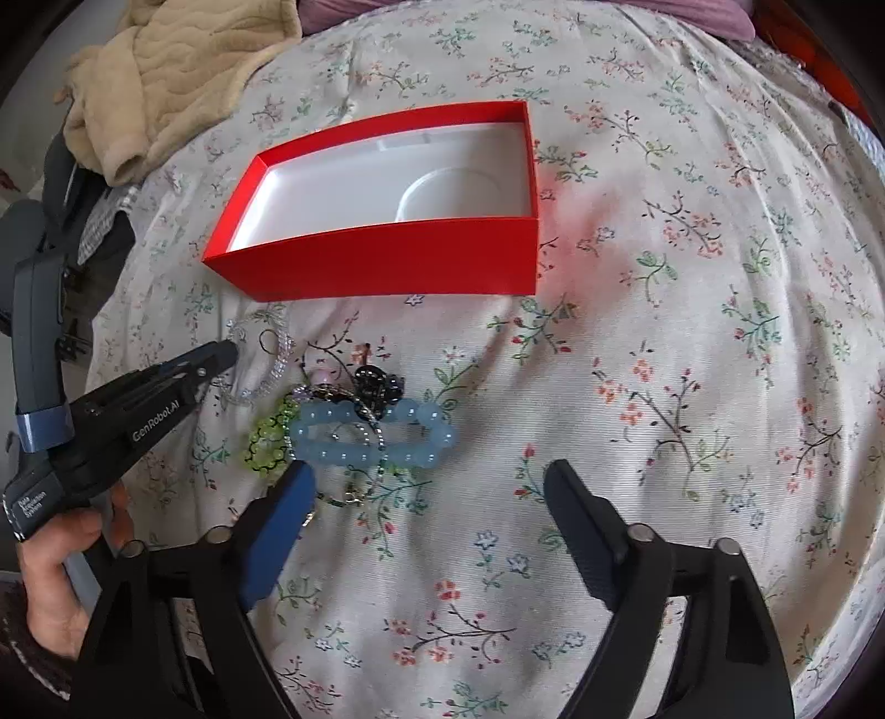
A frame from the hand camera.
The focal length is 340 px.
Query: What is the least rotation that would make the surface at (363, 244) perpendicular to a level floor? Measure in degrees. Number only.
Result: 1
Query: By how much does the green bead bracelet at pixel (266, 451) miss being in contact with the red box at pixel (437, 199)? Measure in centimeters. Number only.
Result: 6
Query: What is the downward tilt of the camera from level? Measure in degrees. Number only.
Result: 67
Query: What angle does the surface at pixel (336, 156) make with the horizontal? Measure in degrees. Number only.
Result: 30
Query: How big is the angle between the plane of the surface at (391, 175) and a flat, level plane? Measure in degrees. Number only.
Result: 5
